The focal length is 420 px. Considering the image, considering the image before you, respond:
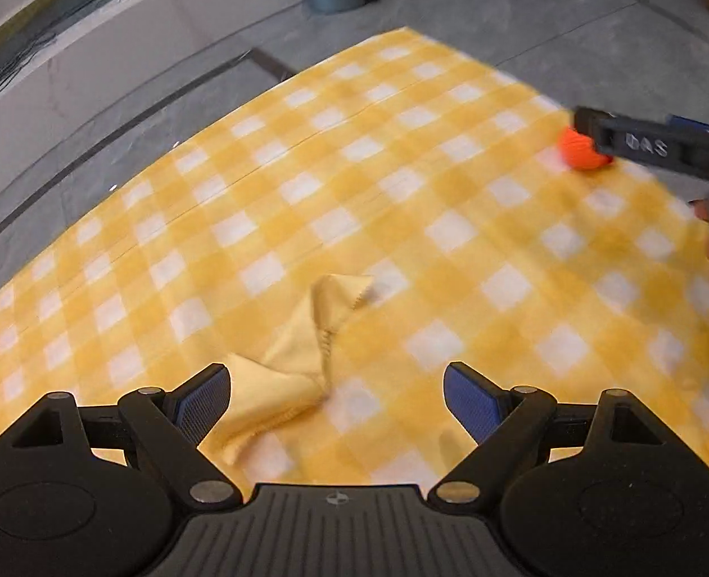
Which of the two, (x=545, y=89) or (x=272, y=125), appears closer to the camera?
(x=272, y=125)

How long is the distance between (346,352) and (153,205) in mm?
214

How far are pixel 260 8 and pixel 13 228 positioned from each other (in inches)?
43.47

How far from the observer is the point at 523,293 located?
0.802ft

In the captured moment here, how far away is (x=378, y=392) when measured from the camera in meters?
0.23

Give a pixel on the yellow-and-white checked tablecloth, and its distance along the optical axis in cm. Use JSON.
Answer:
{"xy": [391, 187], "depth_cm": 29.4}

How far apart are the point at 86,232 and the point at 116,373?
0.498ft

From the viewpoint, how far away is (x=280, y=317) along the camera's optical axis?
0.846ft

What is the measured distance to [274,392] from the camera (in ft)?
0.74

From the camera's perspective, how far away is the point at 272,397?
8.84 inches

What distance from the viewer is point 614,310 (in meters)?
0.23

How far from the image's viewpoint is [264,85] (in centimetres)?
103.1

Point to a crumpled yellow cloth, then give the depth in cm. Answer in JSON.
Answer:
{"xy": [298, 372], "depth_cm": 23.7}

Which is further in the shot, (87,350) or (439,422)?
(87,350)

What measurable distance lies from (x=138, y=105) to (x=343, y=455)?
1293 mm

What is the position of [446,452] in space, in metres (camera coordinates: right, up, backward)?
(0.050, -0.088, -0.212)

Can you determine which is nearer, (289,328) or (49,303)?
(289,328)

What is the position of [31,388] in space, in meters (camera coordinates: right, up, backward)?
(-0.256, -0.084, -0.256)

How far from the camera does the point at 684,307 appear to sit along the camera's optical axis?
0.22m
